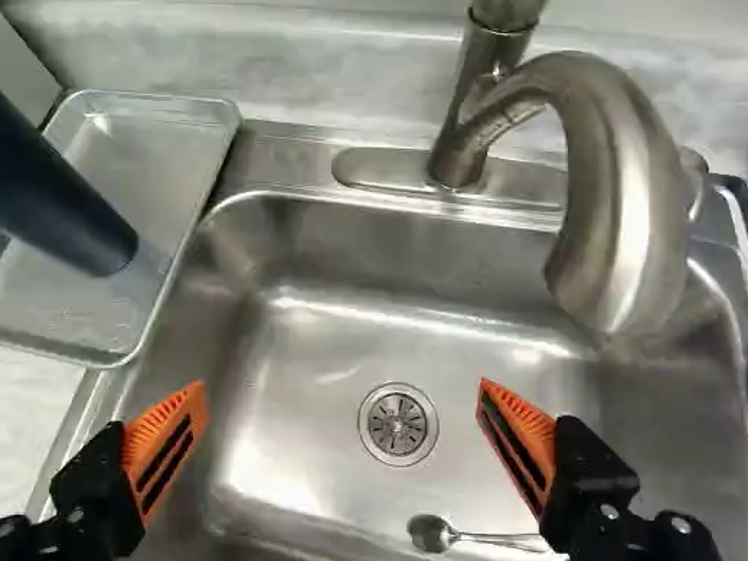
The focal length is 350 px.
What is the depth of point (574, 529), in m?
0.109
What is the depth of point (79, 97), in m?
0.429
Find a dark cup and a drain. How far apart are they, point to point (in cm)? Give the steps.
Dark cup: pixel (22, 179), depth: about 24.2 cm
Drain: pixel (399, 426), depth: about 49.9 cm
Gap in the image plane: about 40.8 cm
Depth gap = 49.9 - 24.2 = 25.7 cm
Distance = sqrt(gap in the image plane^2 + depth gap^2) = sqrt(40.8^2 + 25.7^2) = 48.2 cm
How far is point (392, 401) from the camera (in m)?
0.508
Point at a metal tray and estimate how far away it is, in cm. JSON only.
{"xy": [36, 303], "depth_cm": 35.2}
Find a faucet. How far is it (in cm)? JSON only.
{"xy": [621, 211], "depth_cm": 13.1}
